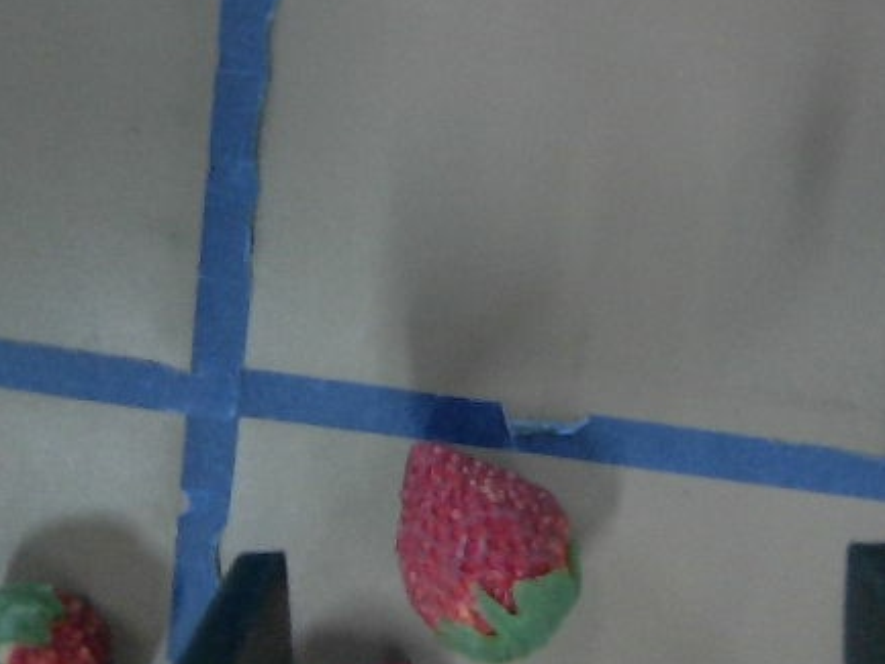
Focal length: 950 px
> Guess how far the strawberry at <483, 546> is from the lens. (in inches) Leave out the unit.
6.2
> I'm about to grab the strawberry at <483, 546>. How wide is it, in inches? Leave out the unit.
1.3
